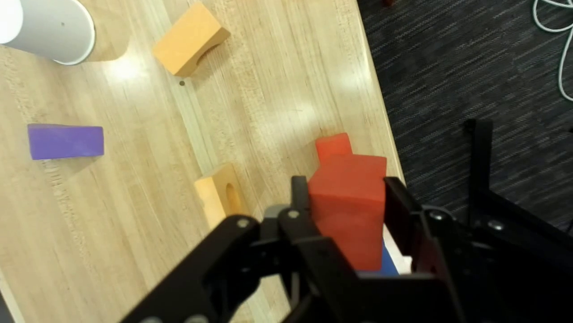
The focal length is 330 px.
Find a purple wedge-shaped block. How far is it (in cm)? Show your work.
Location: (58, 140)
Edge pixels: (65, 125), (65, 157)
Apparent span = 157 - 125 = 32 px
Actual span ≈ 3.8 cm
Depth = focal length · actual span / apparent span = 330 · 3.8 / 32 = 39.2 cm
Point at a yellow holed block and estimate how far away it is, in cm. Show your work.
Location: (198, 32)
Edge pixels: (164, 66), (213, 17)
Apparent span = √((213 - 164)² + (66 - 17)²) = 69 px
Actual span ≈ 7.6 cm
Depth = focal length · actual span / apparent span = 330 · 7.6 / 69 = 36.3 cm
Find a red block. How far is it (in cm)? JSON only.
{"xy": [347, 189], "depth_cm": 15.6}
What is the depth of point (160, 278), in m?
0.452
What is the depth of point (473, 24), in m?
1.239
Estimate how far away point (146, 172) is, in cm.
42.6
